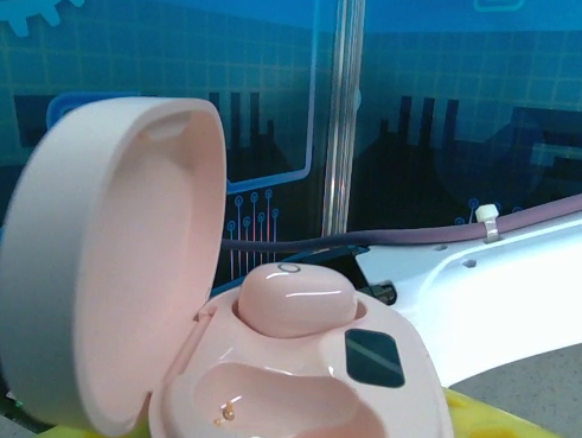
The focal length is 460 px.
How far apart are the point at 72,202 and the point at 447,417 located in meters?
0.055

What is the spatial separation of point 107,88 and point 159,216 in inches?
20.97

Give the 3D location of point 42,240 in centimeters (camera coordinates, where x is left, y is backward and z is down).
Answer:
(2.5, -4.5, 0.2)

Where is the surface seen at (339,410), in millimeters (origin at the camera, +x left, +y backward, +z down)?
(-7, -63, 27)

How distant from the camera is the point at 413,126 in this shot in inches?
33.30

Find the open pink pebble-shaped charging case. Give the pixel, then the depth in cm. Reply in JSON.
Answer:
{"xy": [308, 436], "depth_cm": 6.2}

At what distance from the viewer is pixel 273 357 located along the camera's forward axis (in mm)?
72

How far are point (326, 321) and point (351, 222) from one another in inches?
35.43

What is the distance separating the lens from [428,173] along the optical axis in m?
0.846

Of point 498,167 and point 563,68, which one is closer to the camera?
point 563,68

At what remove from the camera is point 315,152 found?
2.963 feet

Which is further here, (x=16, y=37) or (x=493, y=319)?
(x=16, y=37)

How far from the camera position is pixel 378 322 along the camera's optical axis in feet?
0.273

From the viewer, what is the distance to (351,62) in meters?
0.876

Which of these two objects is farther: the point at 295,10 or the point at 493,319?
the point at 295,10

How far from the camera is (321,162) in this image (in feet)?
3.032

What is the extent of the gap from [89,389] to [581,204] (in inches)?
8.77

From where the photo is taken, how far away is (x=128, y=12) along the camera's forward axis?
21.79 inches
